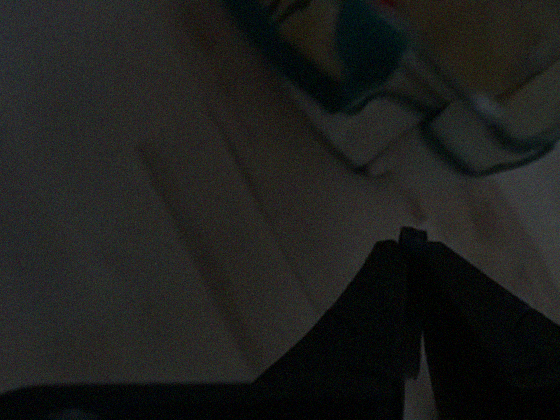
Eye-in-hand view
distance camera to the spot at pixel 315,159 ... 313 mm
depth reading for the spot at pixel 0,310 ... 272 mm
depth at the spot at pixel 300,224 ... 306 mm
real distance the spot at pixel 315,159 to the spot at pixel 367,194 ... 36 mm
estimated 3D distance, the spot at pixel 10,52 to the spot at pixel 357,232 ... 201 mm
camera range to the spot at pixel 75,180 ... 288 mm
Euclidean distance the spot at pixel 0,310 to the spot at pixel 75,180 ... 67 mm
